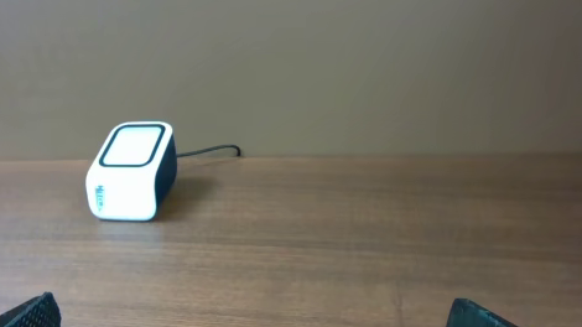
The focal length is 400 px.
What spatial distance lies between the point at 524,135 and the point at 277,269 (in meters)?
0.438

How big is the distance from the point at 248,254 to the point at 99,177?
20.5cm

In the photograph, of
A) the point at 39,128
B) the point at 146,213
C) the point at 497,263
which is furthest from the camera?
the point at 39,128

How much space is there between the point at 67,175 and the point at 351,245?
0.454 m

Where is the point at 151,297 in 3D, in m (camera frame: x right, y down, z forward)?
(-0.128, 0.123, 0.355)

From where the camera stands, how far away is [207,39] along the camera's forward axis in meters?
0.568

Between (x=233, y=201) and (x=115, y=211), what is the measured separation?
145 millimetres

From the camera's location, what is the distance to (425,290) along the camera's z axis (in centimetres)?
36.2

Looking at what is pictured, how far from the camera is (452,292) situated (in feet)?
1.178

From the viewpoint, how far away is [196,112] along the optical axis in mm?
617

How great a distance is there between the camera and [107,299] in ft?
1.158

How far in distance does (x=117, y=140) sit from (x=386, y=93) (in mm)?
380

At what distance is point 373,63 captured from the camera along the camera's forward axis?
22.64 inches

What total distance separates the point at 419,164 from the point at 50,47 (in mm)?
577

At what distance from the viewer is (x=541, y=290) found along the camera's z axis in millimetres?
361

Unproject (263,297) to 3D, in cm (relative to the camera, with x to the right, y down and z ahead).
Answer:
(-2.5, 11.9, 35.4)

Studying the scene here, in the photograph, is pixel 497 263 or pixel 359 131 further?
pixel 359 131

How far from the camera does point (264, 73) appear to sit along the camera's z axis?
58.6cm

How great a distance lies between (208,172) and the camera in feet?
1.943

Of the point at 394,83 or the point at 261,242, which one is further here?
the point at 394,83

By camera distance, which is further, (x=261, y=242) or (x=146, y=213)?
(x=146, y=213)

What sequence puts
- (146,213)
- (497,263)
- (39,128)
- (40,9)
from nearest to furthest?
(497,263) → (146,213) → (40,9) → (39,128)

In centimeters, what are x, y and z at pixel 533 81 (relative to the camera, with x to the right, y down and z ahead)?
(32.8, -11.2, 57.9)
